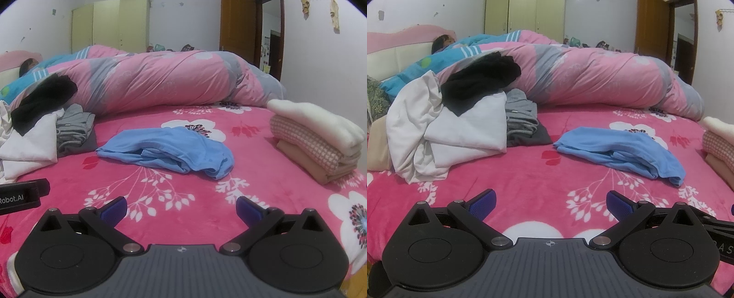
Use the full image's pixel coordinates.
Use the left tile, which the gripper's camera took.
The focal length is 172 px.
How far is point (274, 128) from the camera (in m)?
0.49
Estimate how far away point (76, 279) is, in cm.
3.6
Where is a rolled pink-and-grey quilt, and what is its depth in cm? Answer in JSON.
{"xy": [160, 78], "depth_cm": 63.7}
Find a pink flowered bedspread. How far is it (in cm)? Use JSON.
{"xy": [206, 201], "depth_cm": 30.3}
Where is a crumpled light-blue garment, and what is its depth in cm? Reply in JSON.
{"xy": [169, 151], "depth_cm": 36.9}
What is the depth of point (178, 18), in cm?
187.6
